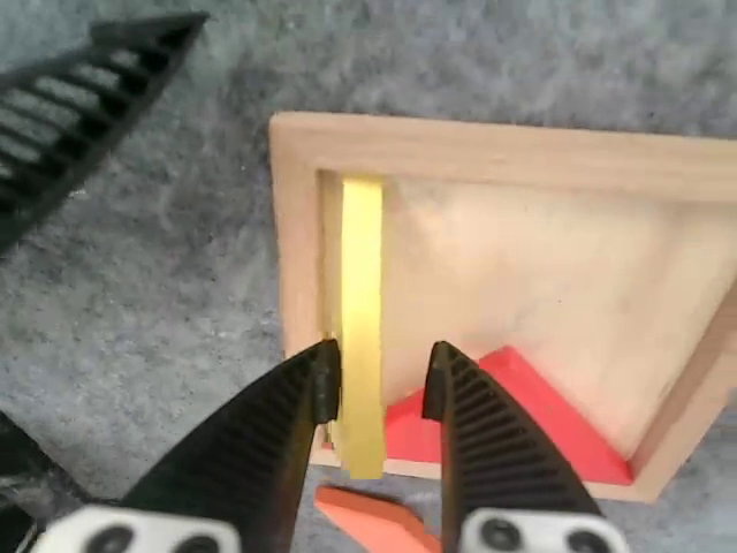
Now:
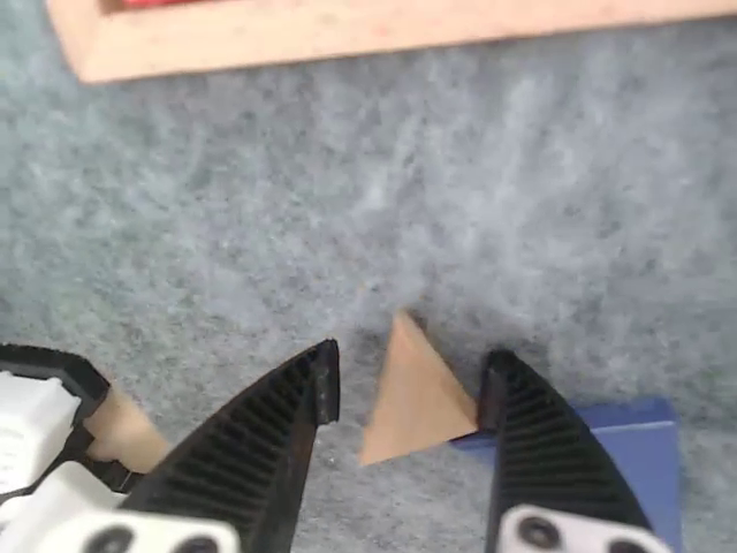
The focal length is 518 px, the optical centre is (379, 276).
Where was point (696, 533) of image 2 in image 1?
out of view
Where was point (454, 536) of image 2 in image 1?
out of view
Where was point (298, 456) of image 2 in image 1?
on the gripper
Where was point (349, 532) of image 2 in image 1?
out of view
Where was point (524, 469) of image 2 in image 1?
on the gripper
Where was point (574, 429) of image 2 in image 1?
on the gripper
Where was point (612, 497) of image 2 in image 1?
on the gripper
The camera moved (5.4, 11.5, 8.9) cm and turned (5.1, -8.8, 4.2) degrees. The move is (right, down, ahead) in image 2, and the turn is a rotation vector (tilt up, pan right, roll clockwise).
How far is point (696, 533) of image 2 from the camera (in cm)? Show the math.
Same point in image 1: out of view, so can't triangulate
Depth ≈ 12.9 cm
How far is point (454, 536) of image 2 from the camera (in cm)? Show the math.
Same point in image 1: out of view, so can't triangulate
Depth ≈ 14.8 cm
